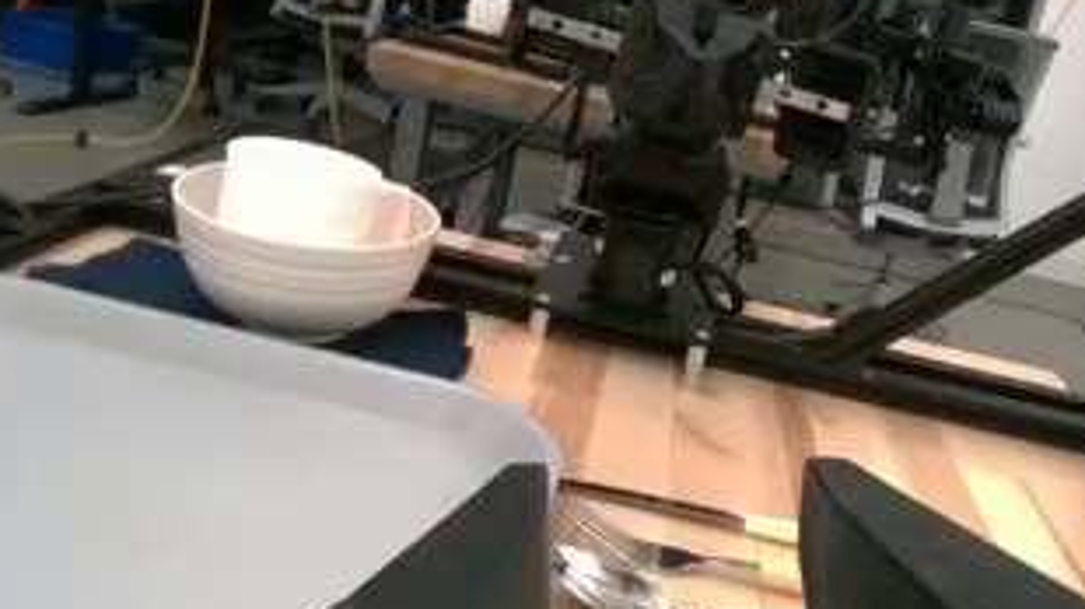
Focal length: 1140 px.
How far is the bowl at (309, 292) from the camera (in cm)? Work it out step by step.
Physical size ≈ 12.8 cm
Opposite edges: (180, 240), (419, 273)
Size in the image = √((419 − 180)² + (273 − 240)²) = 241 px
Depth = focal length × physical size ÷ size in the image = 1140 × 12.8 ÷ 241 = 60.5 cm
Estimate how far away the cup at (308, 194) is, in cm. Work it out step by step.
Physical size ≈ 9.4 cm
Opposite edges: (224, 180), (383, 207)
Size in the image = √((383 − 224)² + (207 − 180)²) = 161 px
Depth = focal length × physical size ÷ size in the image = 1140 × 9.4 ÷ 161 = 66.6 cm
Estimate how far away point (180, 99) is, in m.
4.593
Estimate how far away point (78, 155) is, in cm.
376.0
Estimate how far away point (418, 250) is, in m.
0.631
